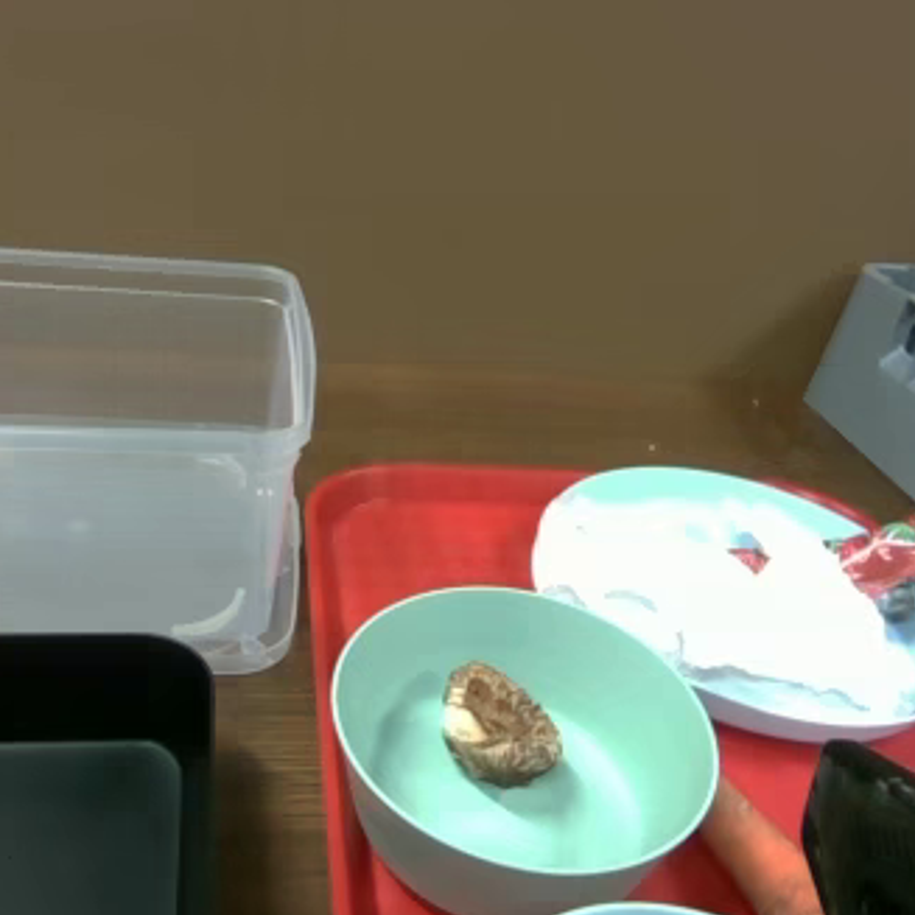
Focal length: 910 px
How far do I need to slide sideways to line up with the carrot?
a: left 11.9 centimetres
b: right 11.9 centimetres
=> b
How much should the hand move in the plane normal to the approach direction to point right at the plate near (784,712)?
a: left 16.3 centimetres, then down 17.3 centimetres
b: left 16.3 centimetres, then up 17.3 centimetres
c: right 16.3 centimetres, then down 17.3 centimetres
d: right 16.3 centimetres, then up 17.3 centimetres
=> c
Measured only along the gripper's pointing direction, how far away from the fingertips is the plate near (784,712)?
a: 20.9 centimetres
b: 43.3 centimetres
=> a
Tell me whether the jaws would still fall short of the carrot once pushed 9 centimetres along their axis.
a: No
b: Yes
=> b
